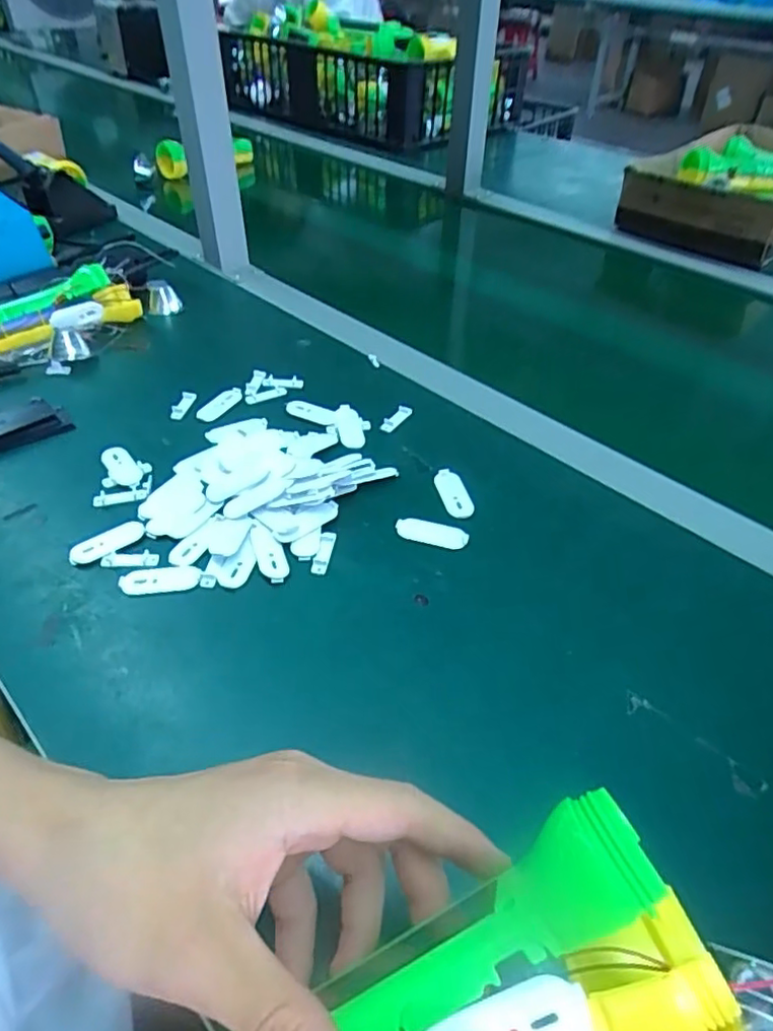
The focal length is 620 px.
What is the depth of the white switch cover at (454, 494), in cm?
46.5
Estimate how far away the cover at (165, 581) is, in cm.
40.3
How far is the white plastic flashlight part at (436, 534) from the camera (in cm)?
43.9
